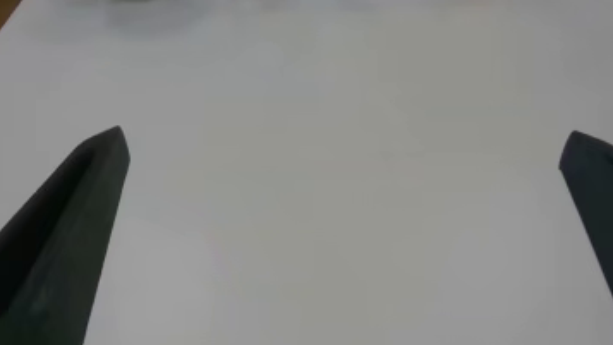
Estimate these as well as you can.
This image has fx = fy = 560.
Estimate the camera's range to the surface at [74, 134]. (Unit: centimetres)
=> Maybe 34.5 cm.
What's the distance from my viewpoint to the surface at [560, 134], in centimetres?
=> The surface at [560, 134] sits about 33.6 cm away.
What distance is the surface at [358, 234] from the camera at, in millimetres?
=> About 283 mm from the camera.
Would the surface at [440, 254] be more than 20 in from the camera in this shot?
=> Nope
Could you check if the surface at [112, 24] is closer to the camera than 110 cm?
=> Yep
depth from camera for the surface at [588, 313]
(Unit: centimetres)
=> Close to 24.8 cm.
